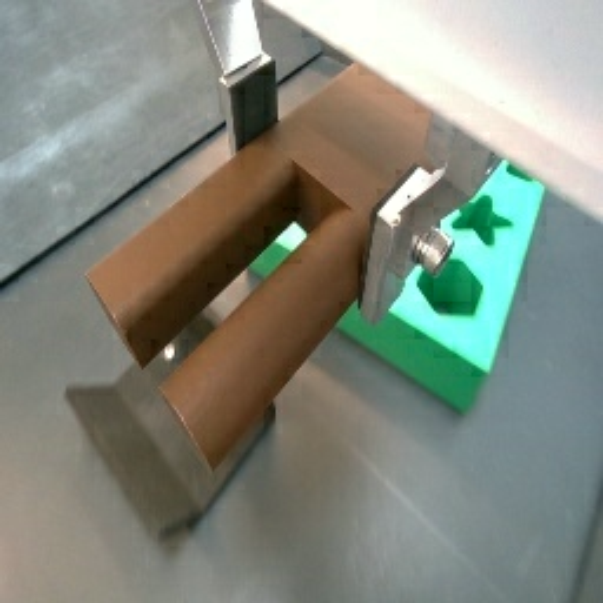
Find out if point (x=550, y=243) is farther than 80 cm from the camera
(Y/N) N.
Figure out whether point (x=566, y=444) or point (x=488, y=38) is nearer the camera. Closer: point (x=488, y=38)
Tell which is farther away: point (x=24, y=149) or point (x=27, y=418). Point (x=24, y=149) is further away.
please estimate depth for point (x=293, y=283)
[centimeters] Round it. Roughly 12 cm.
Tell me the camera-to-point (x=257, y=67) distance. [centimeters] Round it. I'd estimate 14 cm.
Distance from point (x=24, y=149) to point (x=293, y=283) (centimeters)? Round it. Approximately 42 cm.
